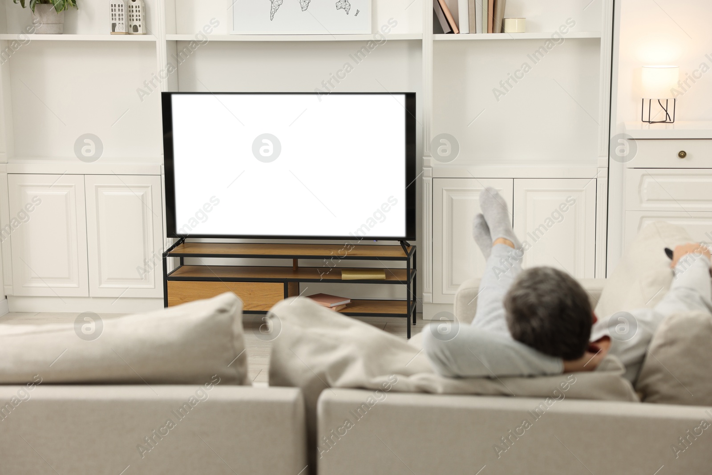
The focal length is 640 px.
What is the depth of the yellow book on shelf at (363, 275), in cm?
339.6
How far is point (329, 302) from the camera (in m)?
3.404
